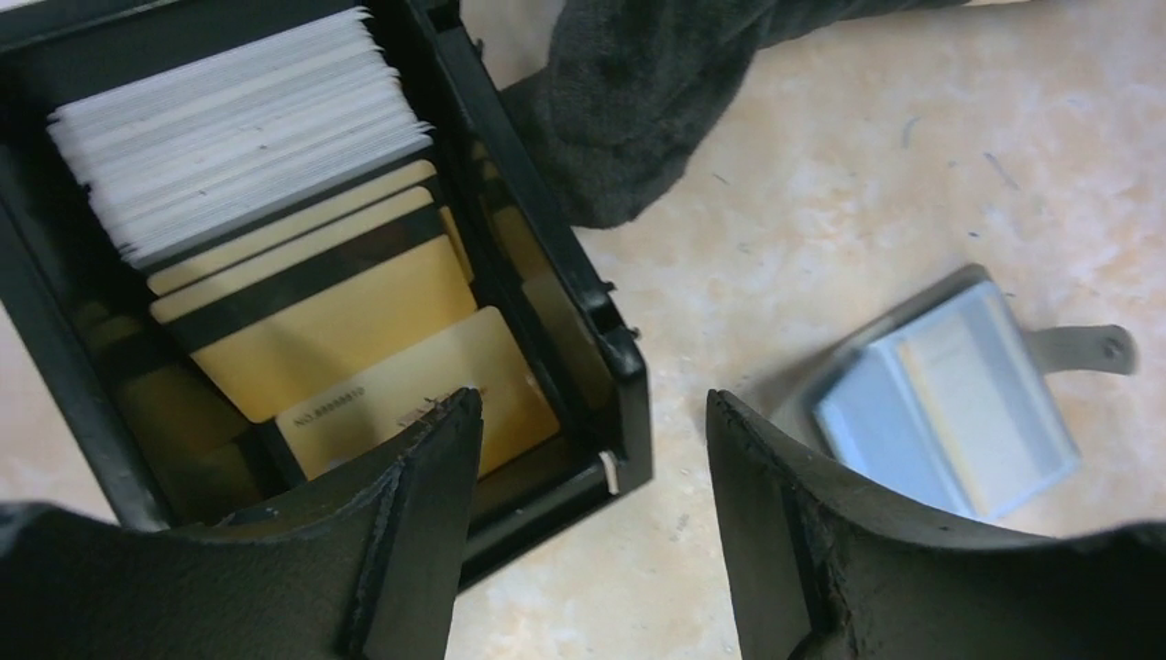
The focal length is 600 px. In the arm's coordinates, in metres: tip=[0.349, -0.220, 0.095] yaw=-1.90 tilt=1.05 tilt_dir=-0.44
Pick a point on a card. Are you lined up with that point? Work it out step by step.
Card: pixel (362, 411)
Going straight down, the gripper lands at: (558, 414)
Error right in the picture ≈ -0.068 m
Error up in the picture ≈ 0.000 m
Picture right, in the arm's axes = (cos(yaw), sin(yaw)) = (cos(-1.90), sin(-1.90)) = (-0.323, -0.946)
Picture up, in the arm's axes = (-sin(yaw), cos(yaw)) = (0.946, -0.323)
Move = error right × picture right + error up × picture up = -0.068 × (-0.323, -0.946) + 0.000 × (0.946, -0.323) = (0.022, 0.064) m
Goal = tip + move = (0.349, -0.220) + (0.022, 0.064) = (0.371, -0.156) m
Distance to move = √(0.022² + 0.064²) = 0.068 m
Lined up (within 0.02 m)? 0.068 ≥ 0.02, so no
